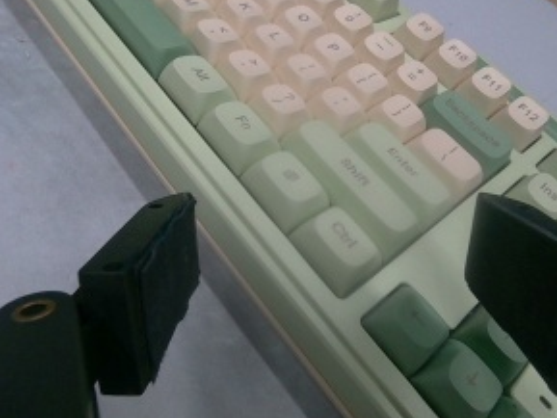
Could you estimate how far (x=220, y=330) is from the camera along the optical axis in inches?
4.82

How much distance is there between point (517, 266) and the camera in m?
0.080

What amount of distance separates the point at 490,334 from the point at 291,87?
0.331 feet

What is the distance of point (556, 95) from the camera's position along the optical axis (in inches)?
10.11

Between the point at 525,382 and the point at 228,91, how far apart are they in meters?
0.123

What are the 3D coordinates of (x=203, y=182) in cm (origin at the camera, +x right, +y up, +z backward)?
(-2.2, 0.8, -12.6)

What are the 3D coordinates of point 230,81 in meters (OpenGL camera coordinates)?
(-0.016, 0.043, -0.143)

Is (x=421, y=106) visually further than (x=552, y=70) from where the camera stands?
No

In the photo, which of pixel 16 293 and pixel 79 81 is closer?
pixel 16 293

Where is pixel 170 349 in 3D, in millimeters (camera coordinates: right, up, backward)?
(-29, -38, -116)

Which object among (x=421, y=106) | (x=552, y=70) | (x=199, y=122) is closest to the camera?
(x=199, y=122)

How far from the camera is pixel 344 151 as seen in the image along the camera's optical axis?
0.133 meters

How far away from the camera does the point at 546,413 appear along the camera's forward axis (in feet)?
0.352

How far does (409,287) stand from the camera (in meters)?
0.116

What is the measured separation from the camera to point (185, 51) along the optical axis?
0.144 m

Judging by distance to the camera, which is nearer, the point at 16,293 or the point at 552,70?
the point at 16,293

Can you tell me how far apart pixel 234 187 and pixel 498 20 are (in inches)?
10.89

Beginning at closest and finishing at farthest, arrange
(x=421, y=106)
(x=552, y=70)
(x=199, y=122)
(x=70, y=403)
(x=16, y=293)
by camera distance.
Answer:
(x=70, y=403) → (x=16, y=293) → (x=199, y=122) → (x=421, y=106) → (x=552, y=70)

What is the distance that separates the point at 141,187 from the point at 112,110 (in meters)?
0.032

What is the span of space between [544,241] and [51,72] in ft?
0.551

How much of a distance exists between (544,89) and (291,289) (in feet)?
0.789

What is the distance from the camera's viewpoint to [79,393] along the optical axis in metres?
0.050

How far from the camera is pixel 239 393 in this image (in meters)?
0.114
